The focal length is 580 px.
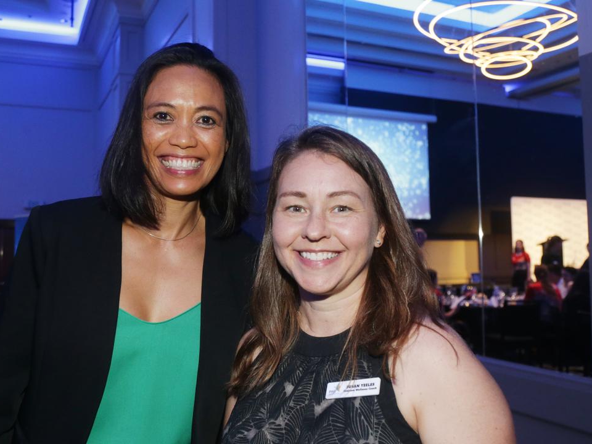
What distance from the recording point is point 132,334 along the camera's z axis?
1.50 meters

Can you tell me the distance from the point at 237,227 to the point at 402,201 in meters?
2.10

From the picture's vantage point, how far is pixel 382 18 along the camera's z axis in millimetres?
3754

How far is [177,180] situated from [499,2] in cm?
205

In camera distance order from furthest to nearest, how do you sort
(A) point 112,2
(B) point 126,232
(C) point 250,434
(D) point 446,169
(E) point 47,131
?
(E) point 47,131
(A) point 112,2
(D) point 446,169
(B) point 126,232
(C) point 250,434

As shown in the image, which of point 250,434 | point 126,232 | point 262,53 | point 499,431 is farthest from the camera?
point 262,53

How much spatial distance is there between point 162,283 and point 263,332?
1.06ft

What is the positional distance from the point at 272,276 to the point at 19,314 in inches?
26.6

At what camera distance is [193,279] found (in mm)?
1682

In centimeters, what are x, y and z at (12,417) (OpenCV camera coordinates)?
(-72, 50, 142)

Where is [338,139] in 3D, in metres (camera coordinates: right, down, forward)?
(0.10, -0.20, 1.41)

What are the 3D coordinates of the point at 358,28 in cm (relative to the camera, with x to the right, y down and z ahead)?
(42, -131, 392)

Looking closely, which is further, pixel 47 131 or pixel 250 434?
pixel 47 131

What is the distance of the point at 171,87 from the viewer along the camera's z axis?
162 centimetres

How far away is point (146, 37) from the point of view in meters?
6.86

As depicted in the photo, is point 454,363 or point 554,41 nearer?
point 454,363

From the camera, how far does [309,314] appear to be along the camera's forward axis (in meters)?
1.51

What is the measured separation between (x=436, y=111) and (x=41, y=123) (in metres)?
7.84

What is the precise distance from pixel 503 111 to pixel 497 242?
0.65 meters

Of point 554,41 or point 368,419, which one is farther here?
point 554,41

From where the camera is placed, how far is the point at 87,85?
31.8ft

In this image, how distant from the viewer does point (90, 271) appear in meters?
1.50

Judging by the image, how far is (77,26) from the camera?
9092 millimetres
